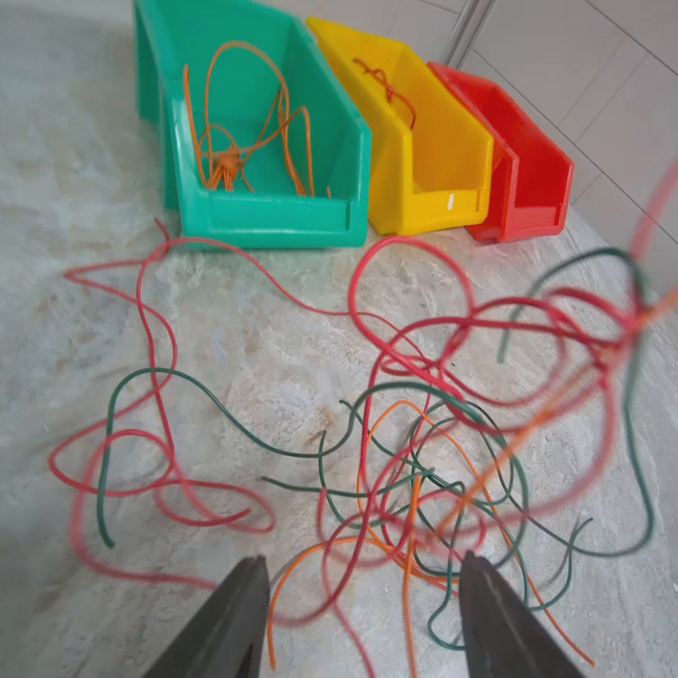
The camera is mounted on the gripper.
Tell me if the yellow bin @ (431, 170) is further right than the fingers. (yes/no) yes
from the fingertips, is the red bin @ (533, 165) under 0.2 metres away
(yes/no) no
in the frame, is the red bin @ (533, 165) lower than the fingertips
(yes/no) No.
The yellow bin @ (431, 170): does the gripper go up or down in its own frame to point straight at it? Move up.
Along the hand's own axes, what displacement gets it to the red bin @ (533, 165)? Move 18.5 centimetres to the right, 7.5 centimetres up and 39.7 centimetres forward.
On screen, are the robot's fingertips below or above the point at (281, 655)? The robot's fingertips appear above the point at (281, 655) in the frame.
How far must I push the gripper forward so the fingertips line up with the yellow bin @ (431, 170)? Something like 35.3 centimetres.
